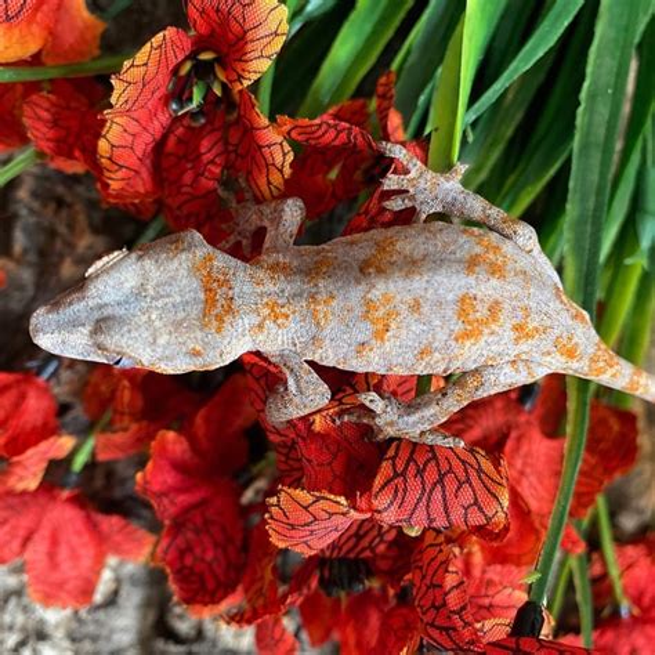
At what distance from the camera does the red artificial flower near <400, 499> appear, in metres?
about 0.223 m
